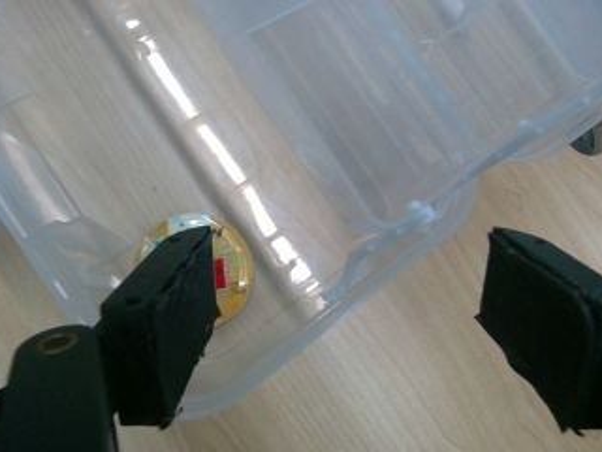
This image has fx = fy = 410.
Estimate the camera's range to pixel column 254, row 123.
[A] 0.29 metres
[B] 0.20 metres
A
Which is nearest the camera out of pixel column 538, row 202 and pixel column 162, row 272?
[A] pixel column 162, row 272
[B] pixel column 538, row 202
A
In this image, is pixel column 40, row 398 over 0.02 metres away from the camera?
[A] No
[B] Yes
B
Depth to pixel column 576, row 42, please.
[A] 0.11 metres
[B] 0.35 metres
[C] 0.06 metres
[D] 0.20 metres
B
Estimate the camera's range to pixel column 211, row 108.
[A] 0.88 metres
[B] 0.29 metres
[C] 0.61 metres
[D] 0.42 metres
B
